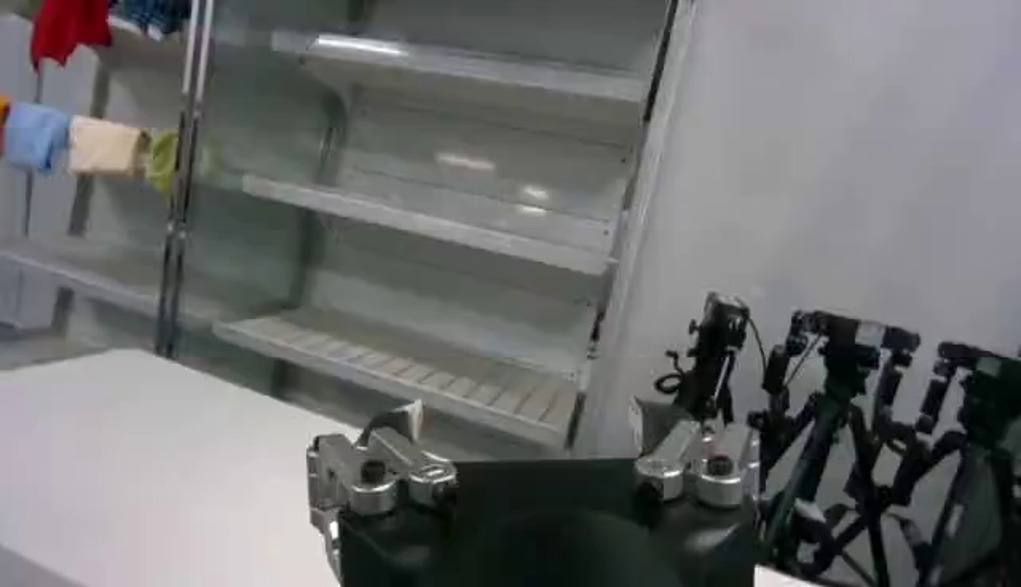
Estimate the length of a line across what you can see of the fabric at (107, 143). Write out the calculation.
Physical size ≈ 13.6 cm
Edges: (106, 172), (108, 121)
Apparent size = √((108 - 106)² + (172 - 121)²) = 51 px
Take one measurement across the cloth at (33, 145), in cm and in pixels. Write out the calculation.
Physical size ≈ 17.3 cm
Edges: (28, 169), (43, 108)
Apparent size = √((43 - 28)² + (169 - 108)²) = 63 px
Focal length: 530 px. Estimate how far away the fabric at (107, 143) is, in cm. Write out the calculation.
Depth = focal length · physical size / apparent size = 530 · 13.6 / 51 = 141.3 cm
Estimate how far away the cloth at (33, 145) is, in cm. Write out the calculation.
Depth = focal length · physical size / apparent size = 530 · 17.3 / 63 = 145.5 cm
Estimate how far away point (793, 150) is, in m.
1.44
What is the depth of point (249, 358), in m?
1.50
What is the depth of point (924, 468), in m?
1.16
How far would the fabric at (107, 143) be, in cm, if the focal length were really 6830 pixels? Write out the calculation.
Depth = focal length · physical size / apparent size = 6830 · 13.6 / 51 = 1821.3 cm
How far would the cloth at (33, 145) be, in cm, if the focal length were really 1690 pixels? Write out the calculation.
Depth = focal length · physical size / apparent size = 1690 · 17.3 / 63 = 464.1 cm
